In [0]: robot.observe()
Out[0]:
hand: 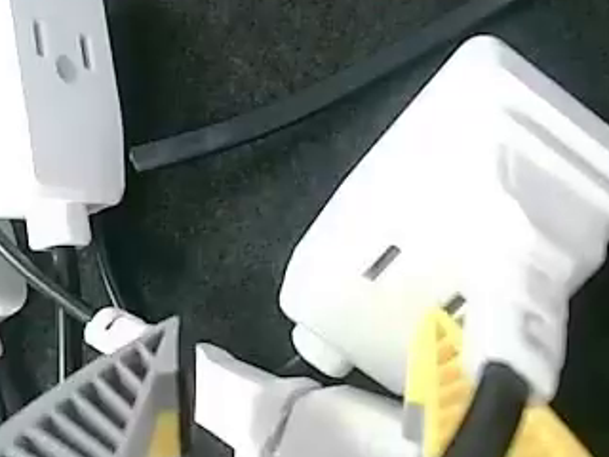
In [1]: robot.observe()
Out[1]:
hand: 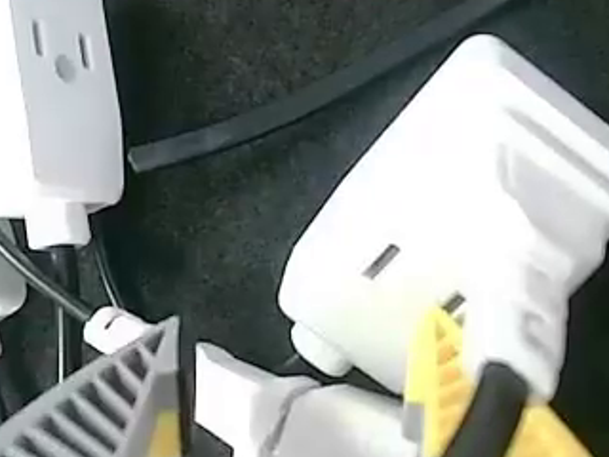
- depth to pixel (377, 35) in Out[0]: 6.4 inches
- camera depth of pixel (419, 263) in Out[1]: 5.1 inches
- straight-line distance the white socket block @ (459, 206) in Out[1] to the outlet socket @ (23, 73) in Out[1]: 3.0 inches
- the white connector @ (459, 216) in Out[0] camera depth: 5.0 inches
